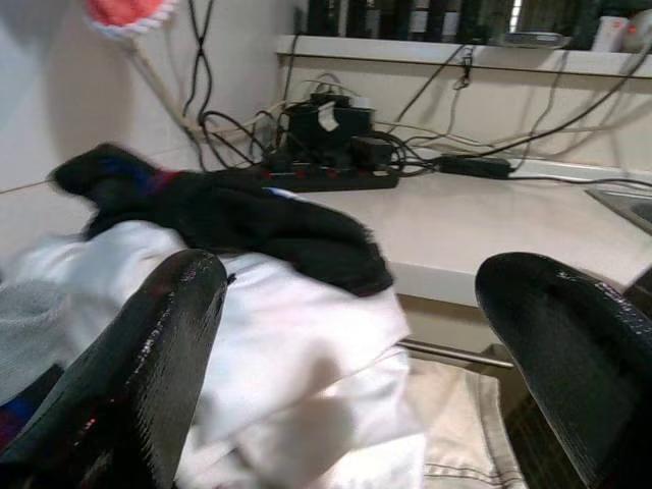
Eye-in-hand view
Prompt: Looking at this photo, what's the depth of the surface at (394, 363)?
A: 3 cm B: 5 cm C: 11 cm D: 22 cm
Response: D

Prompt: Tell me the distance from the viewpoint to the surface at (151, 317).
A: 4 cm B: 7 cm
Response: B

Prompt: How distant is the surface at (566, 419) from the surface at (29, 166)?
A: 43 cm B: 27 cm C: 11 cm D: 17 cm
Response: A

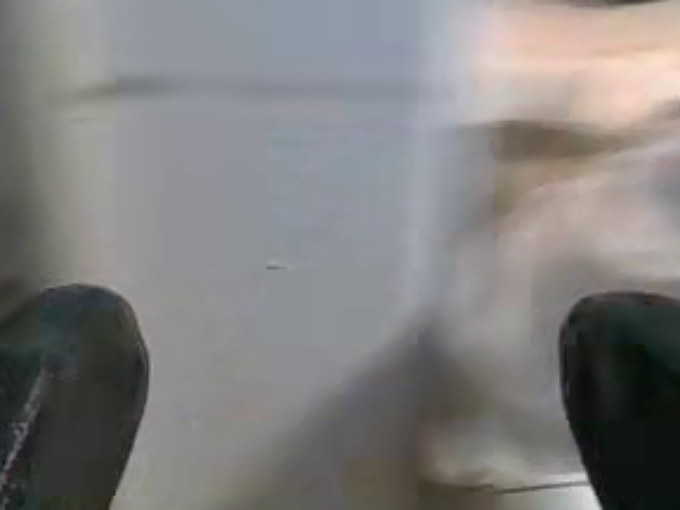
Prompt: Looking at this photo, what's the depth of the surface at (206, 201)?
A: 23 cm B: 33 cm
Response: B

Prompt: Tell me the distance from the viewpoint to the surface at (475, 386).
A: 31 cm B: 19 cm
Response: A

Prompt: How distant is the surface at (584, 390) from the surface at (475, 386)?
A: 12 cm B: 21 cm C: 37 cm
Response: B

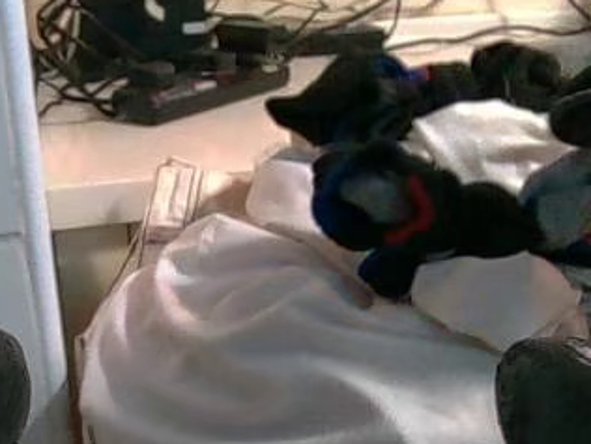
Prompt: Looking at this photo, what's the depth of the surface at (397, 334)?
A: 30 cm B: 8 cm C: 15 cm D: 60 cm
Response: A

Prompt: Tell me the distance from the viewpoint to the surface at (490, 259).
A: 31 cm B: 55 cm C: 96 cm
Response: A

Prompt: How distant is the surface at (232, 409) from the surface at (490, 259)?
A: 6 cm B: 12 cm
Response: B

